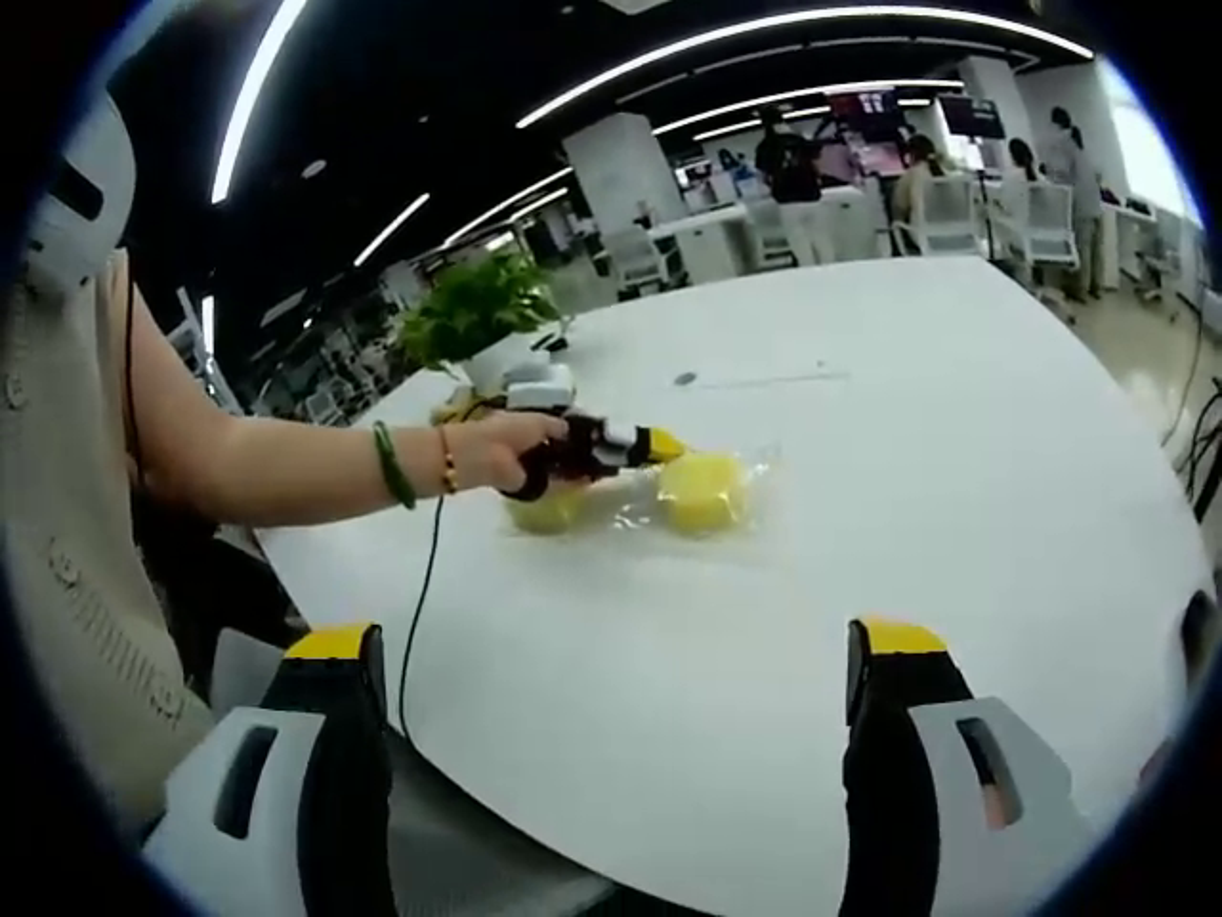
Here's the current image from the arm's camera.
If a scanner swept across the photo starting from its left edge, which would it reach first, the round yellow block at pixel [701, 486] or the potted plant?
The potted plant
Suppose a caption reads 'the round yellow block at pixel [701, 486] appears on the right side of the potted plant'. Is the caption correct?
Yes
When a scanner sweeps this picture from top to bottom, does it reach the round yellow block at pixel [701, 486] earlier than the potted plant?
No
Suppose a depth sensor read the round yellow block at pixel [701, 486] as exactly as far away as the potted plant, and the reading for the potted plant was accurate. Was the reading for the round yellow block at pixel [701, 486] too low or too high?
Too high
